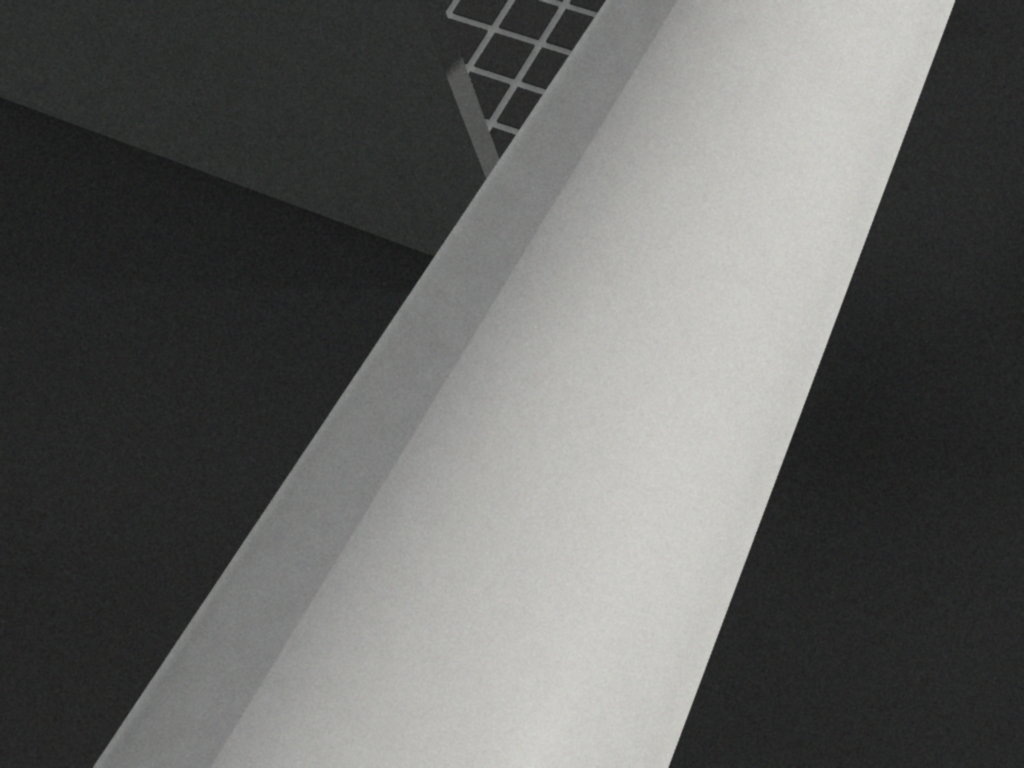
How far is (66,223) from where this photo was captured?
1.903ft

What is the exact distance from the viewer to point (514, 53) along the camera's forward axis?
22.61 inches

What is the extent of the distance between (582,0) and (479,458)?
0.429 meters

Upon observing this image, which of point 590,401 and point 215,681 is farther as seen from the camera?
point 590,401

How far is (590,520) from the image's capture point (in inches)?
7.00

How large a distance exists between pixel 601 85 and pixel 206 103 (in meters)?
0.306

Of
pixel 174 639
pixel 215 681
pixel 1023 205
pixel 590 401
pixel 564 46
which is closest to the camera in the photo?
pixel 215 681

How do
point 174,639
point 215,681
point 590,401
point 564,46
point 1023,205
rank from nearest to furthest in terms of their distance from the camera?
point 215,681 → point 590,401 → point 174,639 → point 1023,205 → point 564,46

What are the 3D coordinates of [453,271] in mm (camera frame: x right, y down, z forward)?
(-8, -15, 211)

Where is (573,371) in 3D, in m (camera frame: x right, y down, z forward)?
(0.007, -0.001, 0.189)

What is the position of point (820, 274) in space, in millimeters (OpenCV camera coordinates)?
(43, -15, 227)

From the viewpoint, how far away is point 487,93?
22.32 inches

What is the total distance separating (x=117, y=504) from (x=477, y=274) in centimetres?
34.1

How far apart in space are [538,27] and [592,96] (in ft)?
1.161

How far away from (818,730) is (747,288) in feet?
0.899

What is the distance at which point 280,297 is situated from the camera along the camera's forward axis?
552 mm

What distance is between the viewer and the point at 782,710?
0.460m

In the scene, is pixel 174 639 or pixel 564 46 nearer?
pixel 174 639

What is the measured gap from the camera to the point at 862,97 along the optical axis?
25.0cm

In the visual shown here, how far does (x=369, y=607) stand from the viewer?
6.48 inches

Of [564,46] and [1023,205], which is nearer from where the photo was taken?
[1023,205]

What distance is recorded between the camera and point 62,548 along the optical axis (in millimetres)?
516

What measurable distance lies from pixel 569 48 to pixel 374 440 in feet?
1.338
